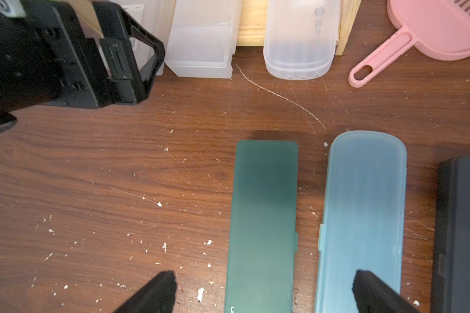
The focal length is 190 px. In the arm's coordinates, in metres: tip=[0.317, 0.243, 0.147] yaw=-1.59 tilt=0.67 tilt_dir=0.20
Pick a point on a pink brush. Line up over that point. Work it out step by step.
Pink brush: at (448, 27)
Going straight down, the gripper lands at: (273, 246)
Error right in the picture ~ 0.198 m
Error up in the picture ~ 0.226 m
Picture right, in the arm's axes = (cos(yaw), sin(yaw)) = (cos(-1.59), sin(-1.59)) = (-0.019, -1.000)
Picture up, in the arm's axes = (-sin(yaw), cos(yaw)) = (1.000, -0.019)
Move = error right * picture right + error up * picture up = 0.198 * (-0.019, -1.000) + 0.226 * (1.000, -0.019) = (0.222, -0.202) m
New position = tip + move = (0.317, 0.243) + (0.222, -0.202) = (0.539, 0.041) m
Length of the move = sqrt(0.222**2 + (-0.202)**2) = 0.300 m
Lined up before moving (within 0.02 m)? 0.300 >= 0.02, so no
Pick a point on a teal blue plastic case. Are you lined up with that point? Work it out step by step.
Teal blue plastic case: at (364, 213)
Going straight down, the gripper lands at: (273, 246)
Error right in the picture ~ 0.093 m
Error up in the picture ~ 0.033 m
Picture right, in the arm's axes = (cos(yaw), sin(yaw)) = (cos(-1.59), sin(-1.59)) = (-0.019, -1.000)
Picture up, in the arm's axes = (-sin(yaw), cos(yaw)) = (1.000, -0.019)
Move = error right * picture right + error up * picture up = 0.093 * (-0.019, -1.000) + 0.033 * (1.000, -0.019) = (0.031, -0.094) m
New position = tip + move = (0.317, 0.243) + (0.031, -0.094) = (0.348, 0.149) m
Length of the move = sqrt(0.031**2 + (-0.094)**2) = 0.099 m
Lined up (within 0.02 m)? 0.099 >= 0.02, so no
